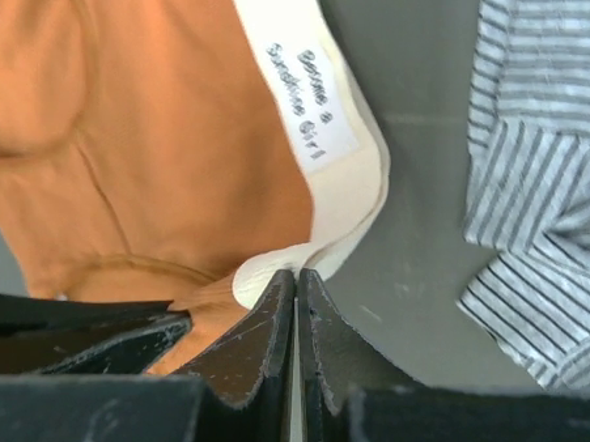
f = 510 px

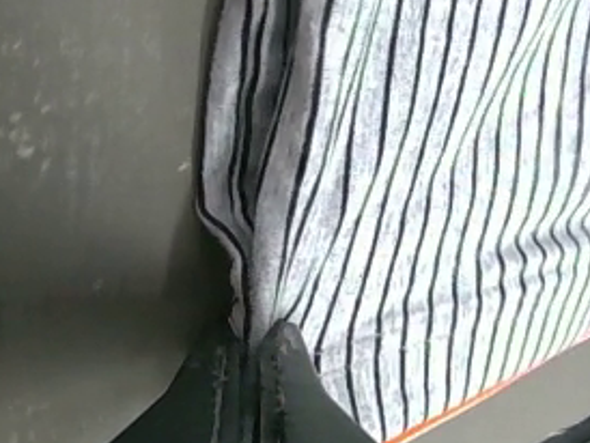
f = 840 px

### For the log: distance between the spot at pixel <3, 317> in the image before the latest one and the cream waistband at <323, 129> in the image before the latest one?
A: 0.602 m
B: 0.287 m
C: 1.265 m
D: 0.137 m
D: 0.137 m

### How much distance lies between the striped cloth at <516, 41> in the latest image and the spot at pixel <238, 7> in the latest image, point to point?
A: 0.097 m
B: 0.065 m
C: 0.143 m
B: 0.065 m

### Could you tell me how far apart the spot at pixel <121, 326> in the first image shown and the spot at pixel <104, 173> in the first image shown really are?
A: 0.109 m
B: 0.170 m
A: 0.109 m

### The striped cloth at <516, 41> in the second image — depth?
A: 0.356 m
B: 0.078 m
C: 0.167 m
C: 0.167 m

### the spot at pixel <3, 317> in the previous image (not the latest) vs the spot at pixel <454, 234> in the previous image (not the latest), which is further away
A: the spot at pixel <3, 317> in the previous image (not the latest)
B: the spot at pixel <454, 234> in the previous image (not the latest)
B: the spot at pixel <454, 234> in the previous image (not the latest)

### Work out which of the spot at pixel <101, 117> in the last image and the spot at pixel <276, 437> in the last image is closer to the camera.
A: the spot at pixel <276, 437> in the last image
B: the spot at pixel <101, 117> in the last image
A: the spot at pixel <276, 437> in the last image

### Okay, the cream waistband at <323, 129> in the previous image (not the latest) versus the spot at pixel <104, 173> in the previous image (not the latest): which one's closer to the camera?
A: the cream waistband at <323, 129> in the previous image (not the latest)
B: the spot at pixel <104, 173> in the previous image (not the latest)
A: the cream waistband at <323, 129> in the previous image (not the latest)

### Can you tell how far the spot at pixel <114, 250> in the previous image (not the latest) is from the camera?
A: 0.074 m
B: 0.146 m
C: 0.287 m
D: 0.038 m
C: 0.287 m

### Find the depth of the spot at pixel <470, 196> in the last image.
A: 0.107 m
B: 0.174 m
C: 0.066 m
B: 0.174 m

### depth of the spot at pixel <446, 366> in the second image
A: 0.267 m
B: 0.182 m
B: 0.182 m

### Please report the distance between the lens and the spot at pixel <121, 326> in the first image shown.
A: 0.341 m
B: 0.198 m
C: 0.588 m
B: 0.198 m

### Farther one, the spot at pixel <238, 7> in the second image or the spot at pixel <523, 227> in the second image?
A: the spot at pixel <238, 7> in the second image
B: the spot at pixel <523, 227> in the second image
B: the spot at pixel <523, 227> in the second image

